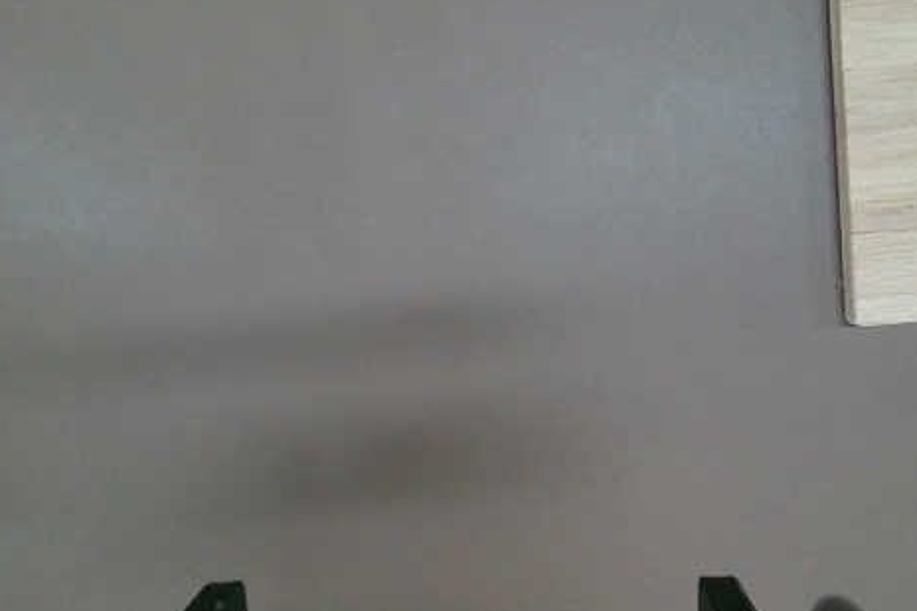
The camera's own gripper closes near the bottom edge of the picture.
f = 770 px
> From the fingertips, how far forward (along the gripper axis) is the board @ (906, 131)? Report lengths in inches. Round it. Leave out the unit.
11
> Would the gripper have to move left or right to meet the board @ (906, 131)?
right
